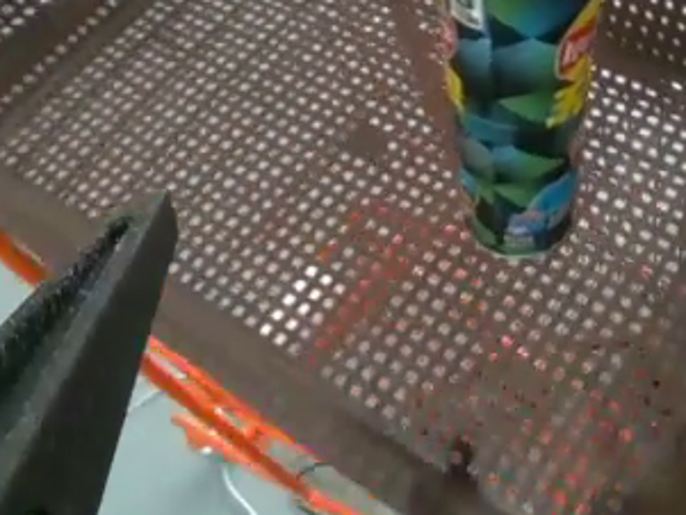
- How far apart, point to point, are the can at (525, 48) and the spot at (51, 58) in centimeters? Just the number.
= 37.2
- Find the distance between the spot at (648, 233) and the camera. Use centimeters. Just the number.
= 39.4
- Depth of the can at (525, 48) from the viewer in centimeters? Just the number.
= 26.0
- Which is closer to where the photo was taken from, the spot at (454, 160) or the spot at (566, 436)?
= spot at (566, 436)
- Quick one: depth of the basket floor at (247, 185) in centimeters? Just the number.
= 45.6
- Depth of the spot at (80, 165) from the viewer in centimeters? Just the number.
= 48.6
- Could you estimate how far the spot at (51, 58) is from the camera in centimeters? Just the number.
= 51.9
- Report the depth value at the spot at (19, 74). Use centimeters. Just the number.
= 50.7
